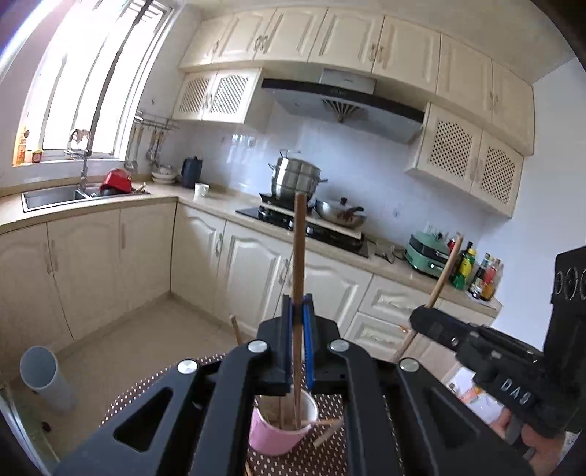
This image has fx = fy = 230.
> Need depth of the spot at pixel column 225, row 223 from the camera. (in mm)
About 1322 mm.
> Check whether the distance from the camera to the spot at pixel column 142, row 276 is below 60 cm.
No.
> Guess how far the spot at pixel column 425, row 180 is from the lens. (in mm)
About 1423 mm.
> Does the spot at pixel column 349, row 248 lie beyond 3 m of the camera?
No.
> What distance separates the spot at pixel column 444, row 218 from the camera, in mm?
About 1466 mm.
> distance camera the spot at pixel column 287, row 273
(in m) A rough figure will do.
About 1.23 m.
